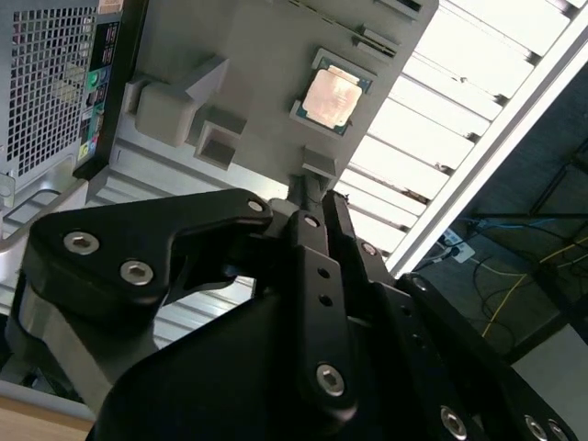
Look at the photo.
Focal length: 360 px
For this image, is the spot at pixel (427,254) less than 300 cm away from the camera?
Yes
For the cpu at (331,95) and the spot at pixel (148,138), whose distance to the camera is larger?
The spot at pixel (148,138)
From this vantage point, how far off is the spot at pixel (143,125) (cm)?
Approx. 20.8 cm
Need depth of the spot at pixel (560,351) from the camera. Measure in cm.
Approx. 151.4 cm
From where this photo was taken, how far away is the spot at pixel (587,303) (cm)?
Approx. 119.2 cm
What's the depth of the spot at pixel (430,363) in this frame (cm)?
Approx. 7.7 cm
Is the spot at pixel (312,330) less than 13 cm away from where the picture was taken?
Yes
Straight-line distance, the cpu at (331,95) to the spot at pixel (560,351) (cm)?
Approx. 175.6 cm
